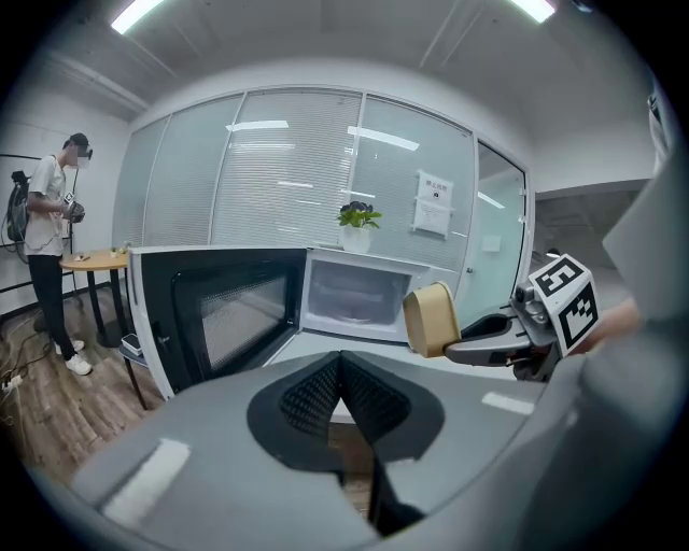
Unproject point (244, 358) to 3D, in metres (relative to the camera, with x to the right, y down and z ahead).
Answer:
(-0.171, 0.152, 0.243)

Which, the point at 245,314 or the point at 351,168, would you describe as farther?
the point at 351,168

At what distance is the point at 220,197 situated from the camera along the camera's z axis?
1.08 metres

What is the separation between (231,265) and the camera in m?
0.20

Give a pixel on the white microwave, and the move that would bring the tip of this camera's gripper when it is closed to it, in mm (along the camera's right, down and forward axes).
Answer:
[355,296], offset (35, 19, 384)

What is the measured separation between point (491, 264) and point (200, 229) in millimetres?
2774

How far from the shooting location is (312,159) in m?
1.07

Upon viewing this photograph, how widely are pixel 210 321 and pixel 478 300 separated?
6.667ft

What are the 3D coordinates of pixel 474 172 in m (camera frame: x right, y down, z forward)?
(1.228, -0.935, 1.114)

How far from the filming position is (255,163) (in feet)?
3.45

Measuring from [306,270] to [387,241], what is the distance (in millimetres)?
914

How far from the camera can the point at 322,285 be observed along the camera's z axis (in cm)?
47.9

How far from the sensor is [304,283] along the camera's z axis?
43.6 cm

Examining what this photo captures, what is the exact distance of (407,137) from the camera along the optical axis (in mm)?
1059

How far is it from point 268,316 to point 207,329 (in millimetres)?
153

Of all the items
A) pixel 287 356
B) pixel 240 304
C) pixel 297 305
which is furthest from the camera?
pixel 297 305

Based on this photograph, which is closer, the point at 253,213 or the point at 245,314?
the point at 245,314

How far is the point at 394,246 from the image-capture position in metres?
1.21
